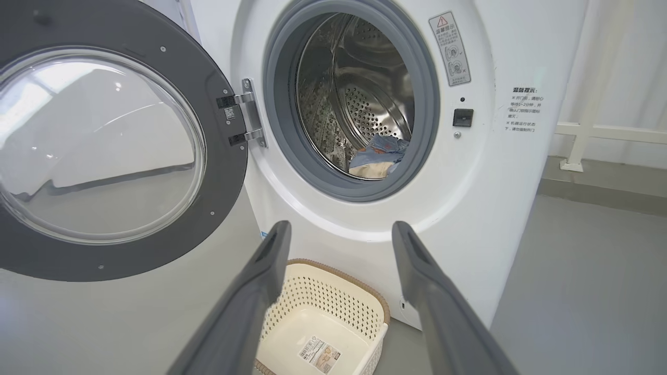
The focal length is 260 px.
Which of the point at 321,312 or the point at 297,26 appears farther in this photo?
the point at 321,312

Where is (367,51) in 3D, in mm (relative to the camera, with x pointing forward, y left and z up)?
(649, -88, 342)

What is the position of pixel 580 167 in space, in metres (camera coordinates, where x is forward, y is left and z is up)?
(0.874, -0.881, 0.065)

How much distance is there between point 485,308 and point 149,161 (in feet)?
1.919

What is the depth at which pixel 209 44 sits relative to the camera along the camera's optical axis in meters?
0.474

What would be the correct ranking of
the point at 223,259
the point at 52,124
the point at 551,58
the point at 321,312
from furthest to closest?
1. the point at 223,259
2. the point at 321,312
3. the point at 52,124
4. the point at 551,58

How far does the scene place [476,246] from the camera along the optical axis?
1.175ft

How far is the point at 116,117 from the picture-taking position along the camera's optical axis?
363 millimetres

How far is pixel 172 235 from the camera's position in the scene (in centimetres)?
47.1

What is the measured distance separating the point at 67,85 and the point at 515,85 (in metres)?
0.542

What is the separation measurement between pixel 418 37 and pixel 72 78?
0.450 metres

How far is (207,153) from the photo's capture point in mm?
465

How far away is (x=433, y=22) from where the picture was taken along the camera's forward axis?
0.929ft

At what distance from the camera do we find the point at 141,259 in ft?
1.475

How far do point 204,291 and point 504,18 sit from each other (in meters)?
0.837

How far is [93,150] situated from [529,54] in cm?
55.3

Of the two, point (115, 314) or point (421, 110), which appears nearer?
point (421, 110)

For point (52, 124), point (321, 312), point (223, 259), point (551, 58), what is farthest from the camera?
point (223, 259)

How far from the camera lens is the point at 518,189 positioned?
29.4cm

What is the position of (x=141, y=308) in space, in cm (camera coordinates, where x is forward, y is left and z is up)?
(67.4, 51.7, -33.4)

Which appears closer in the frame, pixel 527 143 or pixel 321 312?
pixel 527 143

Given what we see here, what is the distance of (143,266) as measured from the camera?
1.496 ft

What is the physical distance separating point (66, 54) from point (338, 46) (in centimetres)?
51.6
